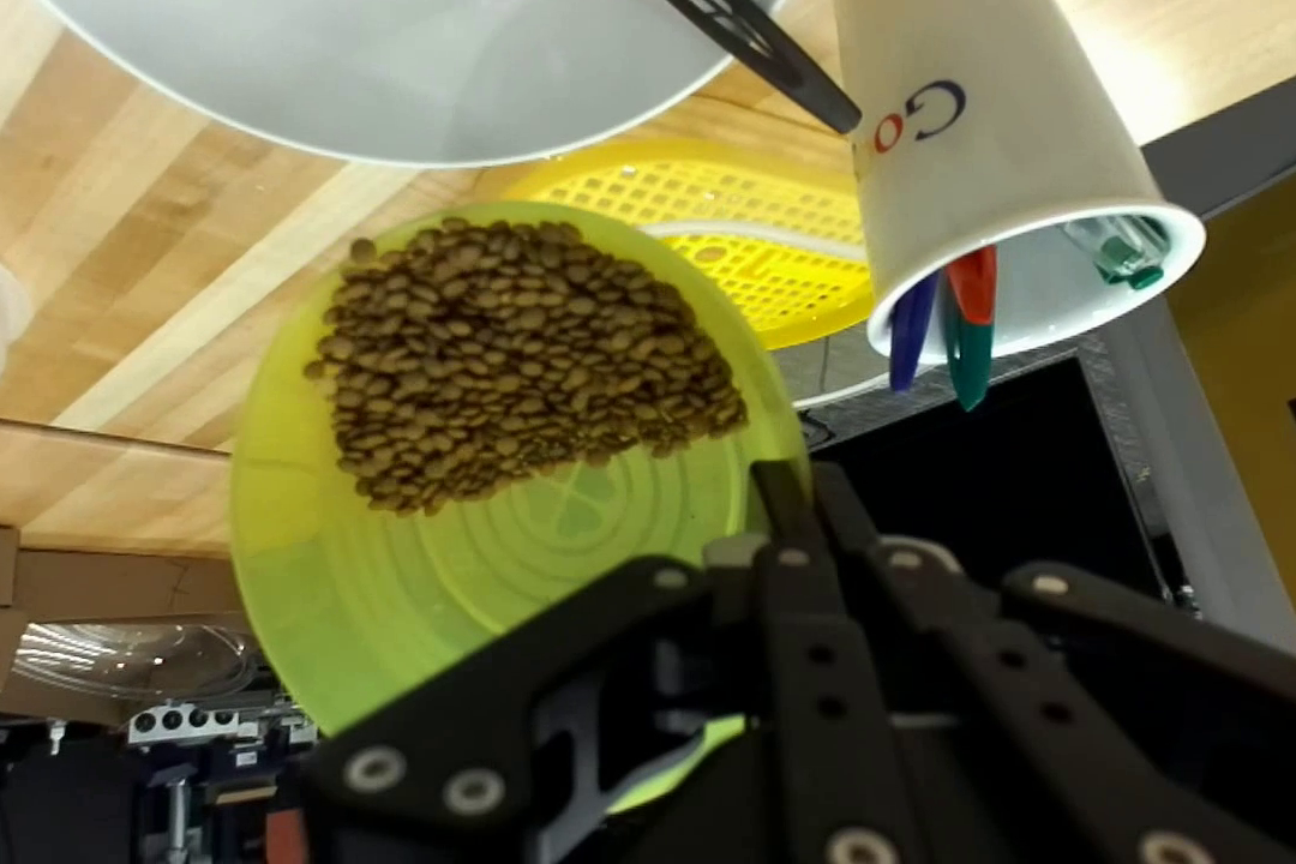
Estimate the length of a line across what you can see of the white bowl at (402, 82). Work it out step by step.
Real span: about 13.8 cm
Edge pixels: (150, 84), (701, 84)
Span in the image = 701 - 150 = 551 px
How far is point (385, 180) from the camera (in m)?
0.371
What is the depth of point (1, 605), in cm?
73.5
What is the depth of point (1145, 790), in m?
0.075
